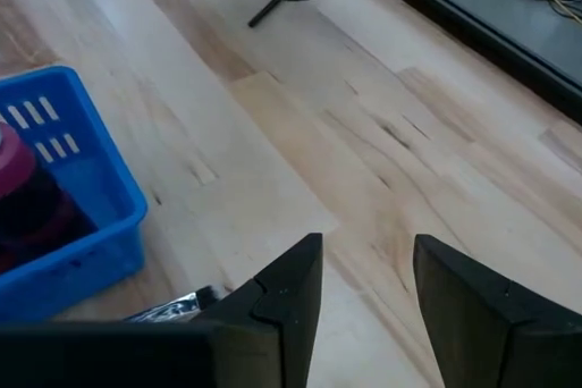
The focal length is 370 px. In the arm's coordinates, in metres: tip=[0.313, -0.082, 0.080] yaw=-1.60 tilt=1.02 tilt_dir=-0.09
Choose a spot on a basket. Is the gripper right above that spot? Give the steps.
Basket: pixel (38, 100)
Where the gripper would land: (337, 340)
Gap right in the image ≈ -0.165 m
Gap up in the image ≈ 0.101 m
Image right, in the arm's axes = (cos(yaw), sin(yaw)) = (cos(-1.60), sin(-1.60)) = (-0.029, -1.000)
Image up, in the arm's axes = (-sin(yaw), cos(yaw)) = (1.000, -0.029)
Move = gap right × image right + gap up × image up = -0.165 × (-0.029, -1.000) + 0.101 × (1.000, -0.029) = (0.106, 0.162) m
Goal = tip + move = (0.313, -0.082) + (0.106, 0.162) = (0.419, 0.080) m
Length of the move = √(0.106² + 0.162²) = 0.194 m
Lined up (within 0.02 m)? 0.194 ≥ 0.02, so no
